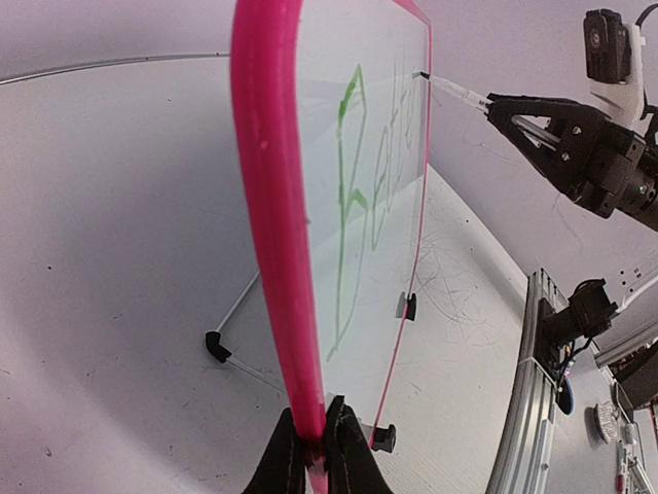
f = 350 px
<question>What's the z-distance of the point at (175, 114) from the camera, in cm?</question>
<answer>Close to 38.7 cm.</answer>
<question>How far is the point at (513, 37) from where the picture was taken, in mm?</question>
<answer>The camera is 541 mm from the point at (513, 37).</answer>
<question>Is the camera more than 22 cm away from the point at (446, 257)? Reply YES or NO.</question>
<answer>YES.</answer>
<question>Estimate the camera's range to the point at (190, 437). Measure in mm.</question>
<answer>That's 205 mm.</answer>
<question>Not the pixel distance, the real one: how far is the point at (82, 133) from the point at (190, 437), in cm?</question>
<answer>It's about 30.7 cm.</answer>
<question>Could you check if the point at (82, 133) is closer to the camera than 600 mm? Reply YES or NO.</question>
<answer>YES.</answer>
